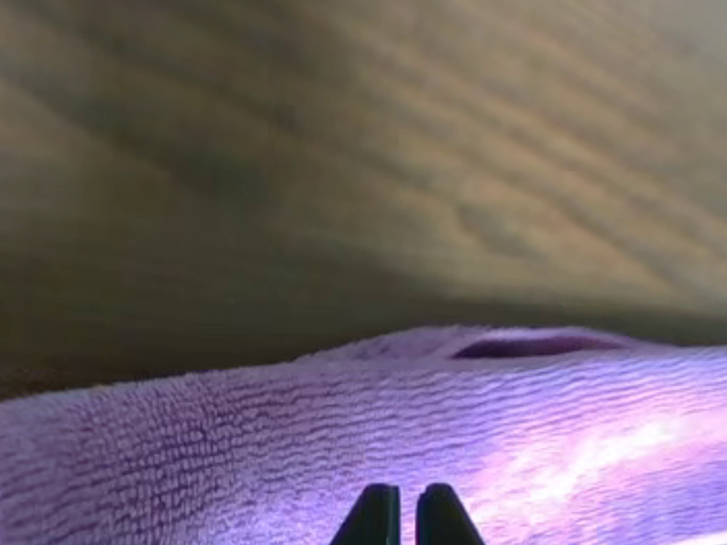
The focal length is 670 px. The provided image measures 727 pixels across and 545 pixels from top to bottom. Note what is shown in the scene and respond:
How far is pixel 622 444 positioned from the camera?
0.603 feet

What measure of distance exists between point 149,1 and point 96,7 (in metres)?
0.012

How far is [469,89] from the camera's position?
195 mm

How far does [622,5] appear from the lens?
0.233 metres

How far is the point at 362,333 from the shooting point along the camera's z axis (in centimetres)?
17.5

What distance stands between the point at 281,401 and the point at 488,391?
0.052 m

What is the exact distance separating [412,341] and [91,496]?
0.089 meters

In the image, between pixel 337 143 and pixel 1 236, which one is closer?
pixel 1 236

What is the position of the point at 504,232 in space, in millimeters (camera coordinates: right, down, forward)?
(43, -12, 202)

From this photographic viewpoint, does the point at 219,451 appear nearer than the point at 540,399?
Yes

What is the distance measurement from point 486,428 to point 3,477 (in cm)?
9.8

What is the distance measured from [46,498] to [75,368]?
33 mm

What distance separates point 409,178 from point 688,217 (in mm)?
133

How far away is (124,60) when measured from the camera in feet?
0.477

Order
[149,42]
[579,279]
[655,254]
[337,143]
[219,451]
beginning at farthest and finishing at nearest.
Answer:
[655,254]
[579,279]
[337,143]
[149,42]
[219,451]

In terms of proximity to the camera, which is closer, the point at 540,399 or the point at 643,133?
the point at 540,399

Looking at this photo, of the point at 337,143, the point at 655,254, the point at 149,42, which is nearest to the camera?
the point at 149,42

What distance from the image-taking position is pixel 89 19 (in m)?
0.142

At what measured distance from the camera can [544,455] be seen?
0.551 feet

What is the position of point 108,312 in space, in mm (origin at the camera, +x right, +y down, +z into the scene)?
(-53, 8, 143)

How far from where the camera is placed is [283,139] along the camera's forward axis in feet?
0.538

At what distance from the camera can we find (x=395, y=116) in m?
0.181

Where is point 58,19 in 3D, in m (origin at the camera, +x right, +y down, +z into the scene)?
(-0.061, -0.051, 0.139)
